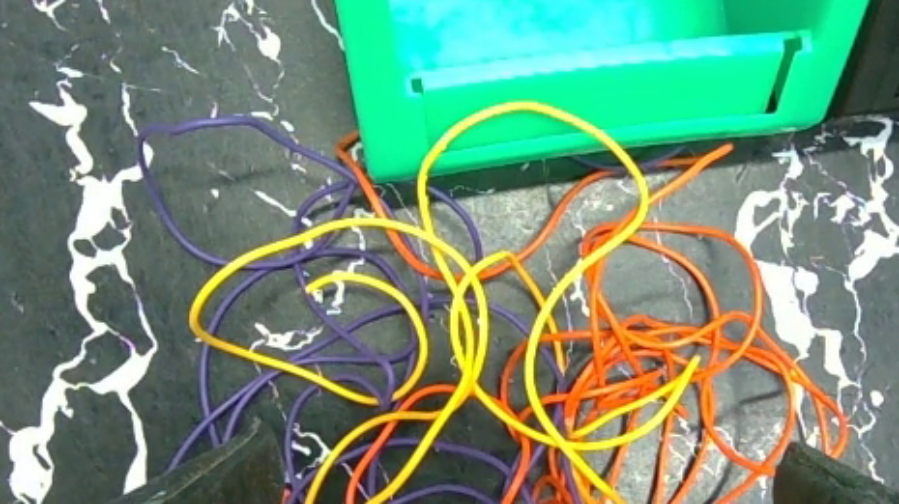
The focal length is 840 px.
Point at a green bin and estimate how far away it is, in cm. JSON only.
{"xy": [648, 6], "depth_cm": 24.0}
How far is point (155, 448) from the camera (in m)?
0.228
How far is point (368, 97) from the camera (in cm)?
18.4
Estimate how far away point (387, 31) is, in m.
0.172
